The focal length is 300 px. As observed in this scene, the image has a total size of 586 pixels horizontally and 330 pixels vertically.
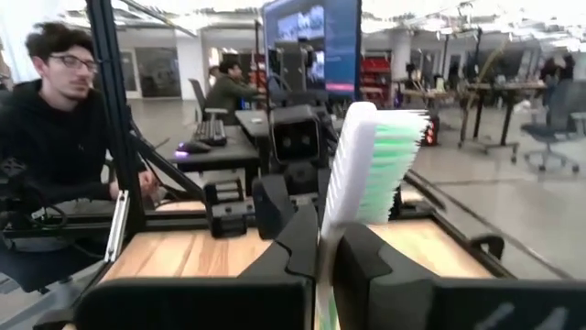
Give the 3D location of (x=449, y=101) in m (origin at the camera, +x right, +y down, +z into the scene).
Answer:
(2.669, -1.102, 5.043)

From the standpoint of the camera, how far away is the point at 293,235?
79 mm

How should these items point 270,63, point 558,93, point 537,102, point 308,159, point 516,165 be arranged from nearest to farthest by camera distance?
point 308,159 → point 270,63 → point 558,93 → point 516,165 → point 537,102

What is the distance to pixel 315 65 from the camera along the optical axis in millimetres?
1126

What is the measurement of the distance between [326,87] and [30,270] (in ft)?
4.12

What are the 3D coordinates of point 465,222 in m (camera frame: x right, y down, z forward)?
(1.530, 0.499, 2.613)

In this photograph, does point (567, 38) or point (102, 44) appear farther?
point (567, 38)

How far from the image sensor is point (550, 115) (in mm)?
3675

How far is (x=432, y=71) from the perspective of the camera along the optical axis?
498.1 cm

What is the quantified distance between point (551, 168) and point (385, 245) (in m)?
5.14

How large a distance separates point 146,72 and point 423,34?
14.763ft

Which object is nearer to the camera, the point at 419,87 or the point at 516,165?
the point at 516,165

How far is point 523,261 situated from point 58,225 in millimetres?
2633

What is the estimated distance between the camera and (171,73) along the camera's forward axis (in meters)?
4.71

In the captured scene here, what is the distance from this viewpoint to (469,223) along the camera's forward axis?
2594mm

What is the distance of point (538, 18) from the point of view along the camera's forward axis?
436.7cm

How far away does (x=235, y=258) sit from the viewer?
60.5 centimetres

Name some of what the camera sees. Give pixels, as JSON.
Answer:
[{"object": "person", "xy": [55, 120]}]
